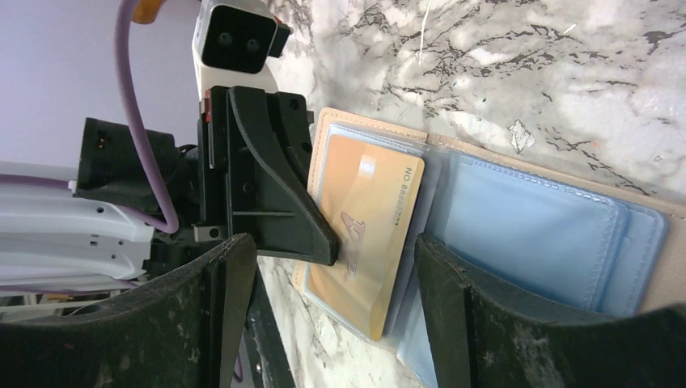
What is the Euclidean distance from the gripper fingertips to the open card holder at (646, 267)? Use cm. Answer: 10.2 cm
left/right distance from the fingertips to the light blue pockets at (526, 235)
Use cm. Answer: Right: 6.3 cm
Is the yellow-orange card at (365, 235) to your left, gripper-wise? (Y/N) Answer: N
